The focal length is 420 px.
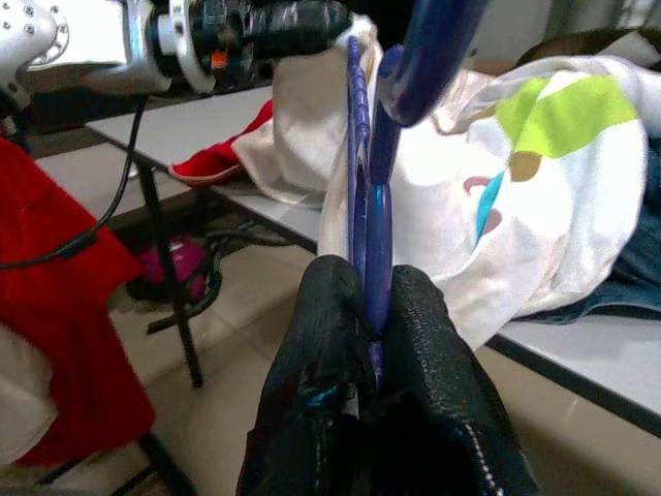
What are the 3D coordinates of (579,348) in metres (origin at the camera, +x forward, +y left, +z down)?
(0.270, -0.165, 0.068)

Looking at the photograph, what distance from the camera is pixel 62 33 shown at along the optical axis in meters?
0.261

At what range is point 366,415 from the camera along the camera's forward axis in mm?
63

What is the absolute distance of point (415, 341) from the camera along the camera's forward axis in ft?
0.216

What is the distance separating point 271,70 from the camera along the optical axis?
31.1 cm

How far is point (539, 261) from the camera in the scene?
25.9cm

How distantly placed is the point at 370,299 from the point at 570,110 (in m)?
0.295

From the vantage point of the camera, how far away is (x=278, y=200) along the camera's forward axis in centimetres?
46.7

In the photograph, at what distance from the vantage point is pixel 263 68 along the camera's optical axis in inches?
11.91

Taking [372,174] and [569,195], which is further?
[569,195]

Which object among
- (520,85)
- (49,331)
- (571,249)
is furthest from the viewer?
(49,331)

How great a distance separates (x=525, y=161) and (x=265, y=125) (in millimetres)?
330

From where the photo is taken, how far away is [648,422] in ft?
0.775

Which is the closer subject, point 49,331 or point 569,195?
point 569,195

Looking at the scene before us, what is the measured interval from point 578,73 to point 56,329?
0.606 metres

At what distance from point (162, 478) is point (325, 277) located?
3.288ft

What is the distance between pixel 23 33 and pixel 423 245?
0.928ft

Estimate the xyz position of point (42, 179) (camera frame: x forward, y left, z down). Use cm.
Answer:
(46.5, 32.7, -7.6)

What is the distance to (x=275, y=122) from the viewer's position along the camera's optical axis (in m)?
0.363

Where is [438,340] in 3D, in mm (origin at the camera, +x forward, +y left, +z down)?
(66, -17, 15)

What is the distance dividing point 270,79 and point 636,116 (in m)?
0.262

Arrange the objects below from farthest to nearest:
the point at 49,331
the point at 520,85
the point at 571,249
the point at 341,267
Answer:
the point at 49,331, the point at 520,85, the point at 571,249, the point at 341,267
